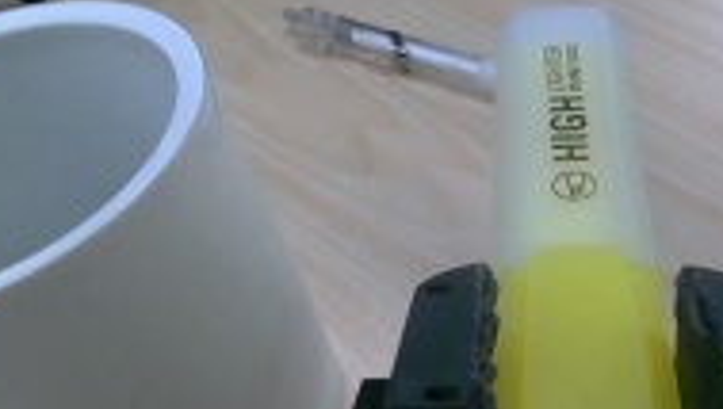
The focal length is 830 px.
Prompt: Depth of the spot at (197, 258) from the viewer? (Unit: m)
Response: 0.152 meters.

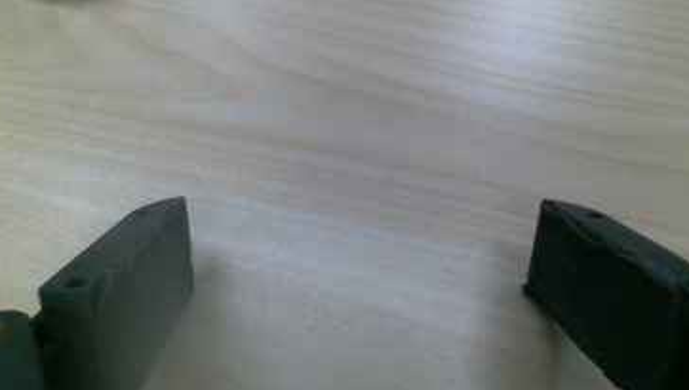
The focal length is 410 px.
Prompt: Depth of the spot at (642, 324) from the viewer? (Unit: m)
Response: 0.064 meters.

